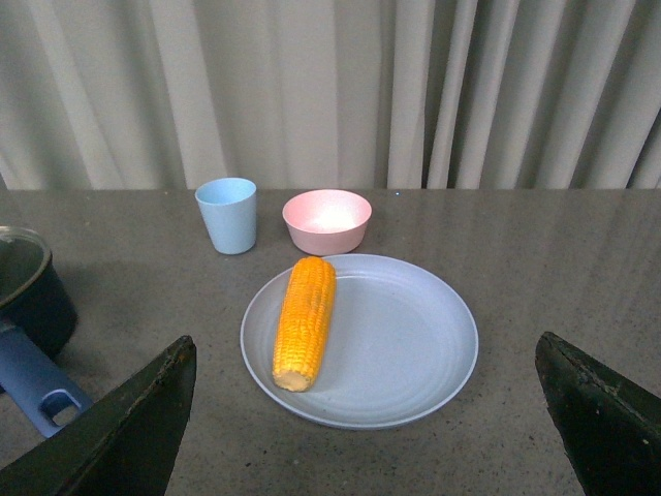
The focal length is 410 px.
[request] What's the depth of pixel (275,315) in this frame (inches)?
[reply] 16.7 inches
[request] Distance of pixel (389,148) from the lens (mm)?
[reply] 680 millimeters
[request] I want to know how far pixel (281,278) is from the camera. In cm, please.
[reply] 45.5 centimeters
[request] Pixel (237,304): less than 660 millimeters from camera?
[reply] yes
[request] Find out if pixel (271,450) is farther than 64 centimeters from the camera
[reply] no
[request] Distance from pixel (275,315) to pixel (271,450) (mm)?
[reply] 138 millimeters
